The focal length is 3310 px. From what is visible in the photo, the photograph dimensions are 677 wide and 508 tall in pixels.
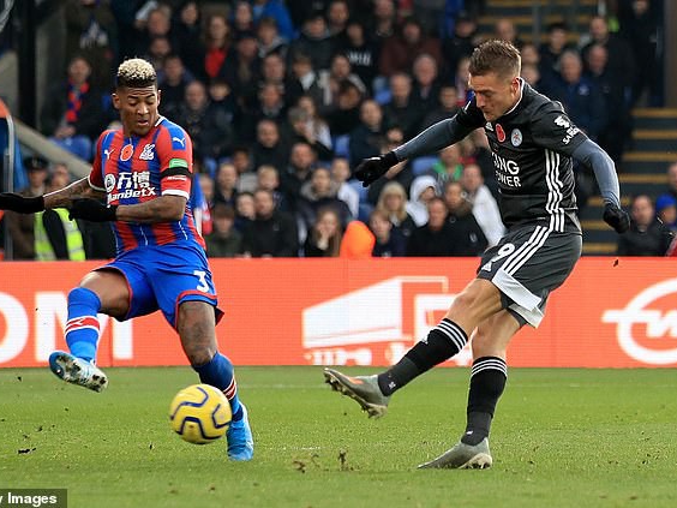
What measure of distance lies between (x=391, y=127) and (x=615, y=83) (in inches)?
133

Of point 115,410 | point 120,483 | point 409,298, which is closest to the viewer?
point 120,483

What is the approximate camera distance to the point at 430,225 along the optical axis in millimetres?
35254

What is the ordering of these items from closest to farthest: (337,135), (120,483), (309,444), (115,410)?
(120,483)
(309,444)
(115,410)
(337,135)

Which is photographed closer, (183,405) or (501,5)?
(183,405)

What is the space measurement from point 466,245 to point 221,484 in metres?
20.1

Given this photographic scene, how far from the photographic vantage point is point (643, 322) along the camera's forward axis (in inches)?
1271

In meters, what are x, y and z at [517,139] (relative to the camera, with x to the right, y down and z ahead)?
(0.90, -0.57, 16.57)

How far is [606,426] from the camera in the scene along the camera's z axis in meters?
21.6

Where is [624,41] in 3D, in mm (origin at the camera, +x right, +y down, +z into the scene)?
(3540, -2627, 40888)

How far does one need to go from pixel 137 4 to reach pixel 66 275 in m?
11.9

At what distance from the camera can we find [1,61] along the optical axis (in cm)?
4223

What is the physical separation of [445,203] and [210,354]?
18762mm

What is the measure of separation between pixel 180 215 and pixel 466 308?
1.53 meters

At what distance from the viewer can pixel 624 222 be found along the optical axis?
49.4 feet

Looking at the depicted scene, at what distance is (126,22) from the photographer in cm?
4327

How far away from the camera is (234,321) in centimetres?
3297

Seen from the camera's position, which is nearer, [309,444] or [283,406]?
[309,444]

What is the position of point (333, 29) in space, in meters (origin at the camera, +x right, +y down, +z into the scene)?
(-0.07, -2.83, 41.72)

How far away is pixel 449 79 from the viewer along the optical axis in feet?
133

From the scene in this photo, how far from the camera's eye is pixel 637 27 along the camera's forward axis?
4267cm

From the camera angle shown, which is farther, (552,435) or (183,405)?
(552,435)

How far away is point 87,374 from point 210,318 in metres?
1.78
